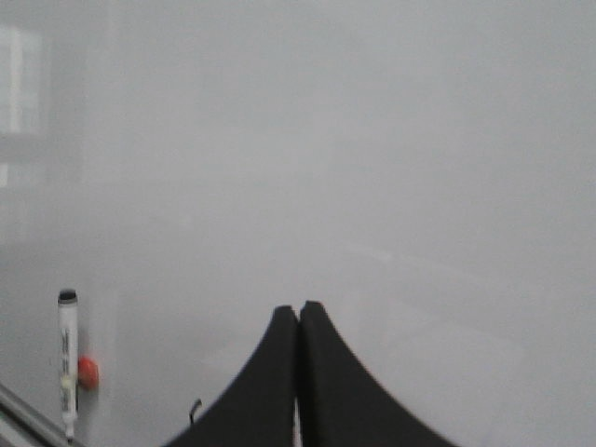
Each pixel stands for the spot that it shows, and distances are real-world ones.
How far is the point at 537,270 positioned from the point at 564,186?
40 millimetres

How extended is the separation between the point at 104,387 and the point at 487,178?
1.196 ft

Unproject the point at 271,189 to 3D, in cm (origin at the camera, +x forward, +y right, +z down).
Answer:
(28.8, -1.9, -1.5)

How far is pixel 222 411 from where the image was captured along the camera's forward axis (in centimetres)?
7.0

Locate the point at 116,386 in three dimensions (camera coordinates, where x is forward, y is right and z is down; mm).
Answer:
(395, -159, 148)

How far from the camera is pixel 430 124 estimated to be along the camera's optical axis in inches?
8.99

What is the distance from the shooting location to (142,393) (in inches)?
14.83

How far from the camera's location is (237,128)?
0.973 ft

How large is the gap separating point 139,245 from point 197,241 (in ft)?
0.21

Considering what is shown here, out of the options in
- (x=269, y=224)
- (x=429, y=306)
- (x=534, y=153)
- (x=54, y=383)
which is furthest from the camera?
(x=54, y=383)

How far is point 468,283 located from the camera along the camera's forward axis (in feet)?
0.75

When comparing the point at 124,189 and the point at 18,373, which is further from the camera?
the point at 18,373

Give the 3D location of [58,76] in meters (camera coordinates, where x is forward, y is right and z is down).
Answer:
(0.402, -0.213, -0.120)

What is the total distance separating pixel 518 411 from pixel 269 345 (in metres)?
0.19

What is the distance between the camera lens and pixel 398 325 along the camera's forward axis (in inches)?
9.90

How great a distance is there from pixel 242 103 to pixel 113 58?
13.6 centimetres

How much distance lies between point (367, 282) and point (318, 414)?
0.631ft

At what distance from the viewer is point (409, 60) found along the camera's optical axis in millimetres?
231

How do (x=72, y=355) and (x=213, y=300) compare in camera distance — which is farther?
(x=72, y=355)

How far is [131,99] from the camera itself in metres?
0.35

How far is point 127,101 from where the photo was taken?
0.35m

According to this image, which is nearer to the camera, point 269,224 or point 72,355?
point 269,224

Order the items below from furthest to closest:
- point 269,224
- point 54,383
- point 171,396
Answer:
point 54,383, point 171,396, point 269,224
